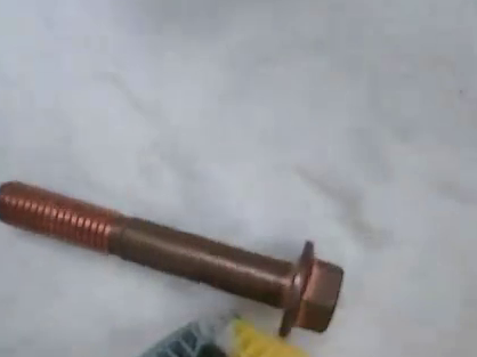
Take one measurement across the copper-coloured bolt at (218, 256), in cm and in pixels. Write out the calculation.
True span ≈ 6.5 cm
Opposite edges: (65, 195), (336, 304)
Span in the image = √((336 − 65)² + (304 − 195)²) = 292 px
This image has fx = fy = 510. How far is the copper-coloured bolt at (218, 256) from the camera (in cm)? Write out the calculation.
Depth = focal length × true span ÷ span in the image = 510 × 6.5 ÷ 292 = 11.4 cm
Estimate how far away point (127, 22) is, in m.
0.110
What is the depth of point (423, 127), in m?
0.109
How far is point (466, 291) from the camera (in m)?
0.116
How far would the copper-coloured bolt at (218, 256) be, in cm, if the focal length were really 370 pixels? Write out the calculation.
Depth = focal length × true span ÷ span in the image = 370 × 6.5 ÷ 292 = 8.2 cm
